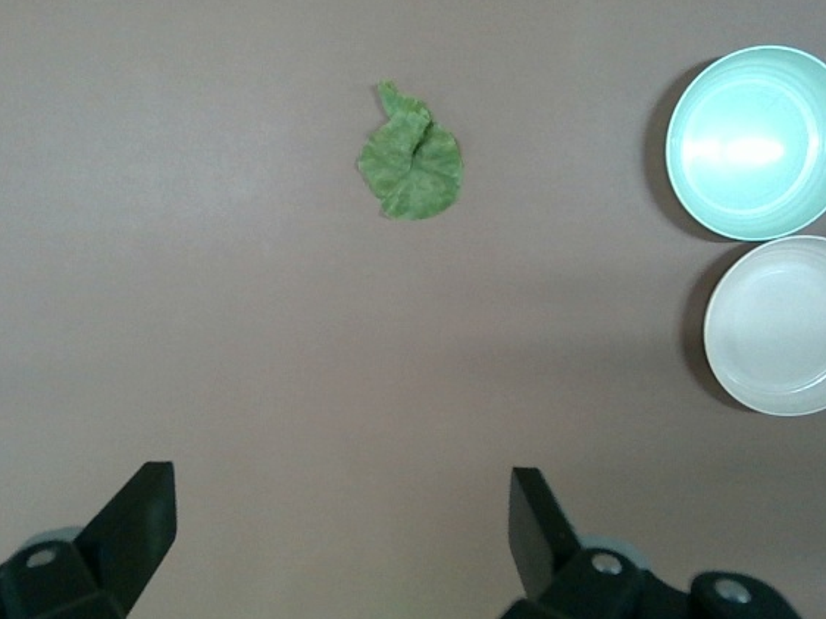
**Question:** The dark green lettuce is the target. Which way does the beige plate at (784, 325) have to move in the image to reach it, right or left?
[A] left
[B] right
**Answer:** [A]

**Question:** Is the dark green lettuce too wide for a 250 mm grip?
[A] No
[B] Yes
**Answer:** [A]

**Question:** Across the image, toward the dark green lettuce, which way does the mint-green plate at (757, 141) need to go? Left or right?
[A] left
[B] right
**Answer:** [A]

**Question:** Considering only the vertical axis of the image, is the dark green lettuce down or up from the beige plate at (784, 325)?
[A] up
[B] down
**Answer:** [A]

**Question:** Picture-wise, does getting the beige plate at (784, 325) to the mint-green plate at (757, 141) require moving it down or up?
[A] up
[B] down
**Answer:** [A]

